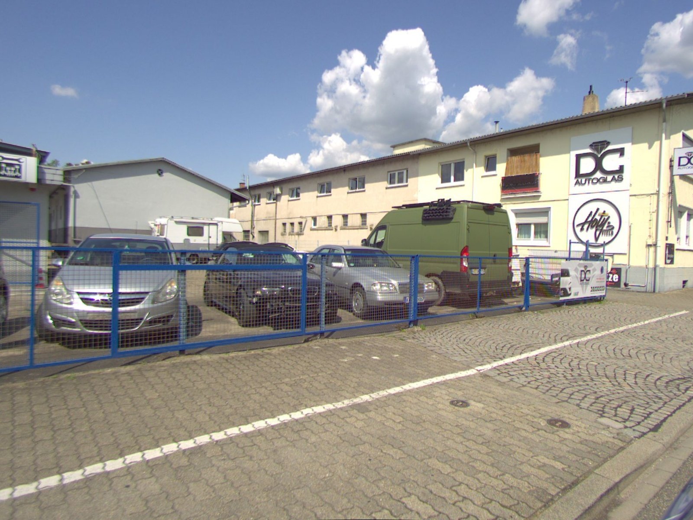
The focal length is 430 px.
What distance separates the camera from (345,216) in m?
32.5

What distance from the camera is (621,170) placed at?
1732 cm

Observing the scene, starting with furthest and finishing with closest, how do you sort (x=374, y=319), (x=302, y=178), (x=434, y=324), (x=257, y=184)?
(x=257, y=184), (x=302, y=178), (x=374, y=319), (x=434, y=324)

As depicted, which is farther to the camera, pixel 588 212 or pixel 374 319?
pixel 588 212

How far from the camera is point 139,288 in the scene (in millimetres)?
5740

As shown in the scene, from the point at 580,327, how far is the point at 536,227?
13.7 metres

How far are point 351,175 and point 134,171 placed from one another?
50.6 ft

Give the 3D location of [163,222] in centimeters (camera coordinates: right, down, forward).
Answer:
(-1080, -211, 2602)

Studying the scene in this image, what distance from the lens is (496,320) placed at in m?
8.52

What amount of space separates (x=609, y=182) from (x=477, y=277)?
12.9 metres

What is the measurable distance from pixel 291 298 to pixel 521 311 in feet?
18.6

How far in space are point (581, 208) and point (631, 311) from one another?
9.25 metres

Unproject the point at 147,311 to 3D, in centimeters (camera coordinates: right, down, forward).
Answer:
(-254, 63, 567)

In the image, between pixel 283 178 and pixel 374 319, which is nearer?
pixel 374 319

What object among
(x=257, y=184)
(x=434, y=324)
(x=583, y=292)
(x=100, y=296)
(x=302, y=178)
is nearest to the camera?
(x=100, y=296)

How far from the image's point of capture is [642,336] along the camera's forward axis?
742cm

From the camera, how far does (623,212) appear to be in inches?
676

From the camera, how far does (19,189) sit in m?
11.8

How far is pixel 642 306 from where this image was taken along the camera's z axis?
11.5m

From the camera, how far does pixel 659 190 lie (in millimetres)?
16194

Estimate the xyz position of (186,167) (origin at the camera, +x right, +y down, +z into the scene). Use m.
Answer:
(-11.97, -6.69, 32.87)

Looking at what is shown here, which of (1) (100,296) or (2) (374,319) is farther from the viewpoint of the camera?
(2) (374,319)

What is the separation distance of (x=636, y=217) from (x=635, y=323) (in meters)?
10.6
